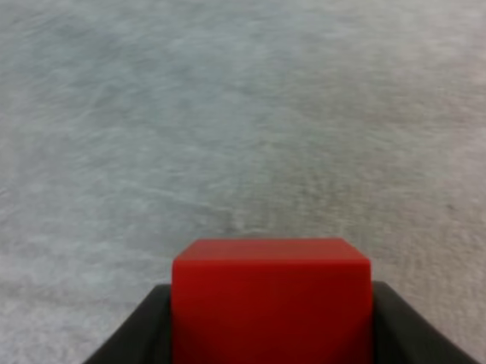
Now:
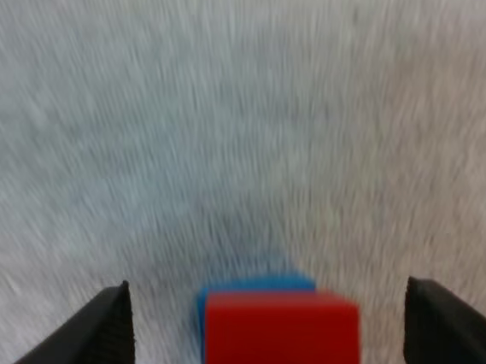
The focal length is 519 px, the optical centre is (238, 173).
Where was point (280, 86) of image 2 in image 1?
[395, 240]
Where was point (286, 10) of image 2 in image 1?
[411, 191]
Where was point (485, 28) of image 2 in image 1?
out of view
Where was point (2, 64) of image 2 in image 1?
[221, 179]
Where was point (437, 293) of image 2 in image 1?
on the gripper
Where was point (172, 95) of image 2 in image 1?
[323, 227]
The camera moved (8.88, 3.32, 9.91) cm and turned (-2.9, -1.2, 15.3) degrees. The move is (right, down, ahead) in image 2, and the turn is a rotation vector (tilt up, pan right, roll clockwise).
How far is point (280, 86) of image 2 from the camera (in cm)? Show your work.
In image 1: (395, 240)
Lens distortion: small
With the camera's turn undone = (395, 240) rotated by (2.9, 1.2, -15.3) degrees = (415, 169)
Disparity in x = 415 − 280 = 135 px
Pixels from centre = 415 − 238 = 177 px
Depth = (focal length × move right − pixels from centre × move ahead) / disparity = (519 × 8.88 − 177 × 9.91) / 135 = (4608.72 − 1754.07) / 135 = 2854.65 / 135 = 21.1 cm
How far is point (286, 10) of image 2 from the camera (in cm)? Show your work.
In image 1: (411, 191)
Lens distortion: small
With the camera's turn undone = (411, 191) rotated by (2.9, 1.2, -15.3) degrees = (418, 117)
Disparity in x = 418 − 286 = 132 px
Pixels from centre = 418 − 238 = 180 px
Depth = (focal length × move right − pixels from centre × move ahead) / disparity = (519 × 8.88 − 180 × 9.91) / 132 = (4608.72 − 1783.8) / 132 = 2824.92 / 132 = 21.4 cm
